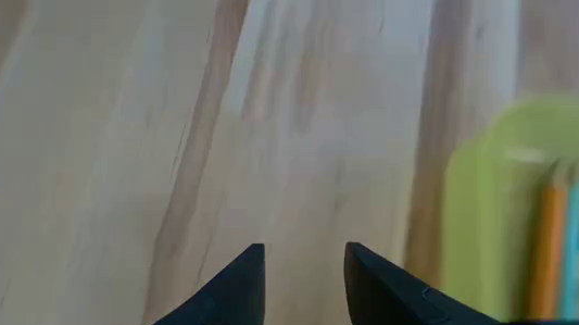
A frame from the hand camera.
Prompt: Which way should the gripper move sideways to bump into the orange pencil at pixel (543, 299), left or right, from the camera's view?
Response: Right.

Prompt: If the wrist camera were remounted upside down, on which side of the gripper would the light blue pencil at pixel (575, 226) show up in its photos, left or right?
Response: Left.

